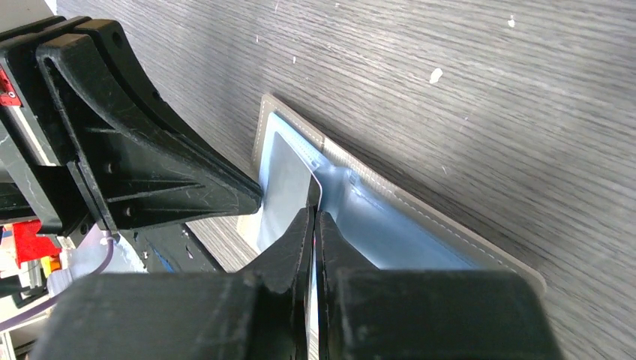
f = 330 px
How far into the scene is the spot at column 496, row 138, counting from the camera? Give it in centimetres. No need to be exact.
around 12 cm
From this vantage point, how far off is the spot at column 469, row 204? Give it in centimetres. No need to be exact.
around 13 cm
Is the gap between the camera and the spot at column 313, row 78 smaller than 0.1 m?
no
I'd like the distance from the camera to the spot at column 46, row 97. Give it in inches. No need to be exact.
around 5 in
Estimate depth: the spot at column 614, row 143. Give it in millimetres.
around 96 mm
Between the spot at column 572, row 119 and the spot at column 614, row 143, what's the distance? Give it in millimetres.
around 13 mm
